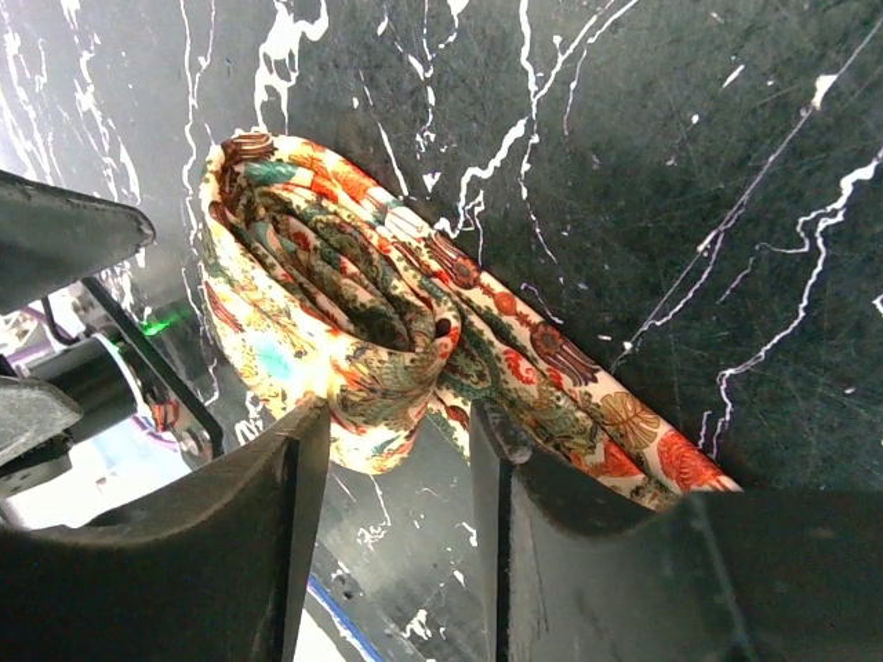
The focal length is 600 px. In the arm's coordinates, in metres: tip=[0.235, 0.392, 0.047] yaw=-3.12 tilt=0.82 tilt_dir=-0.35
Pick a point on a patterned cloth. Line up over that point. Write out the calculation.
Patterned cloth: at (363, 317)
Where the gripper would land: (395, 407)
Offset right in the picture ≈ -0.017 m
Offset up in the picture ≈ 0.016 m
Picture right, in the arm's axes = (cos(yaw), sin(yaw)) = (cos(-3.12), sin(-3.12)) = (-1.000, -0.022)
Picture up, in the arm's axes = (-sin(yaw), cos(yaw)) = (0.022, -1.000)
Move = offset right × picture right + offset up × picture up = -0.017 × (-1.000, -0.022) + 0.016 × (0.022, -1.000) = (0.017, -0.016) m
Target = tip + move = (0.235, 0.392) + (0.017, -0.016) = (0.252, 0.376) m
Distance to move = √(0.017² + (-0.016)²) = 0.023 m
Already lined up (within 0.02 m)? 0.023 ≥ 0.02, so no
